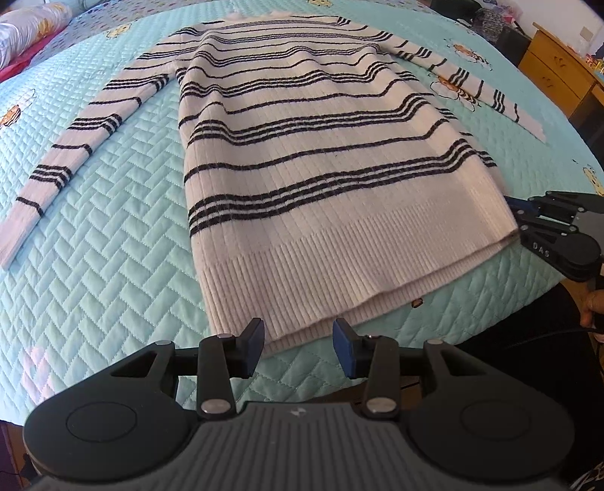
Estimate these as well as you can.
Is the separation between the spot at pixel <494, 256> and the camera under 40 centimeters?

Yep.

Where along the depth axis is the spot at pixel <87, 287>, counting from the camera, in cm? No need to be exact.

18 centimeters.

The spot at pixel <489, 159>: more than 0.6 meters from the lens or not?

Nope.

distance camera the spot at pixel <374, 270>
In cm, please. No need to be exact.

19 centimeters.

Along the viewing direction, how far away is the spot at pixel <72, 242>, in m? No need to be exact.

0.20 meters.

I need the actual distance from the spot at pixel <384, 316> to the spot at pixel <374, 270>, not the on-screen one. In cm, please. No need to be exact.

3 centimeters.

